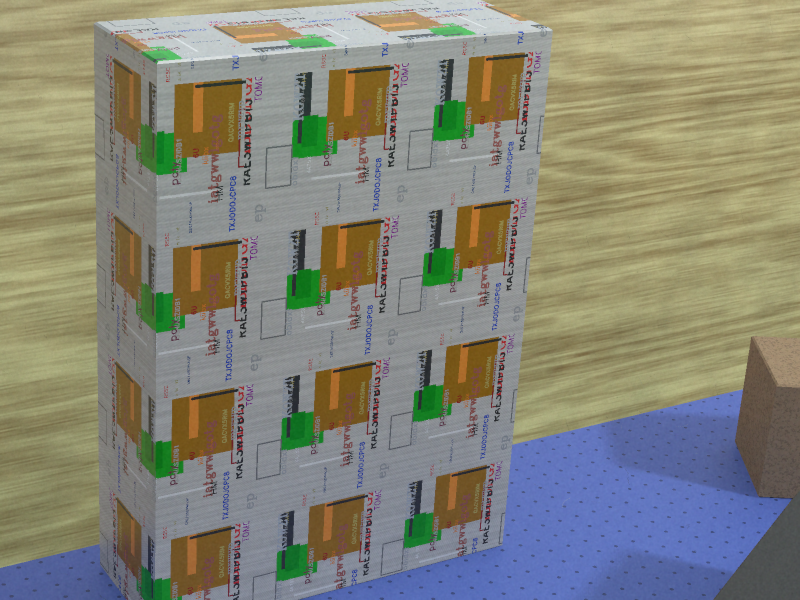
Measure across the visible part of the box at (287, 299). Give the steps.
Real size ≈ 17.1 cm
Edges: (97, 302), (526, 297)
Size in pixels = sqrt((526 - 97)^2 + (302 - 297)^2) = 429 px
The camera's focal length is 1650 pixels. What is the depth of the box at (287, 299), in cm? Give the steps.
Depth = focal length * real size / size in pixels = 1650 * 17.1 / 429 = 65.8 cm
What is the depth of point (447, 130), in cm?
61.8
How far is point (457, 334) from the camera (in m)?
0.657
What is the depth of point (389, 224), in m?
0.620
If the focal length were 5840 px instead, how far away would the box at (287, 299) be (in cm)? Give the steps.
Depth = focal length * real size / size in pixels = 5840 * 17.1 / 429 = 232.8 cm
